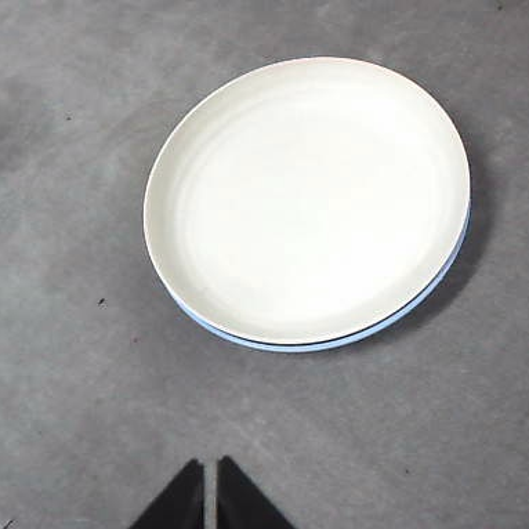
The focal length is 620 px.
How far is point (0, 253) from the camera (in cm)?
48.5
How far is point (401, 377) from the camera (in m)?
0.36
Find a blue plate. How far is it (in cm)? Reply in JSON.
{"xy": [307, 347], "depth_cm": 36.6}
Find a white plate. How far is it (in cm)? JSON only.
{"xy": [310, 199], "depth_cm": 41.6}
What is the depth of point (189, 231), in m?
0.43
